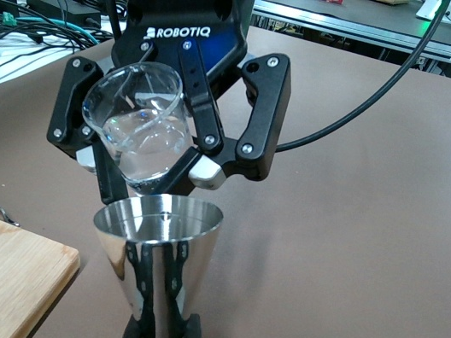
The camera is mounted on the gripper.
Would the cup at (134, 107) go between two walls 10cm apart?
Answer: yes
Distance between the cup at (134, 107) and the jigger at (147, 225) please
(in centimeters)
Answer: approximately 6.5cm
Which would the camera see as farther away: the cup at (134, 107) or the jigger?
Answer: the cup
